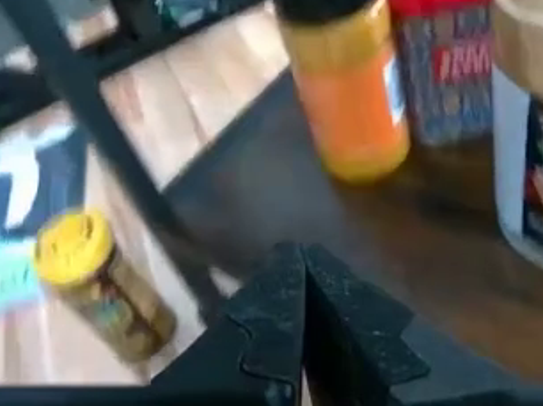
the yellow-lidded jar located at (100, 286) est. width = 40 mm
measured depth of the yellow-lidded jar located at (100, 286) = 328 mm
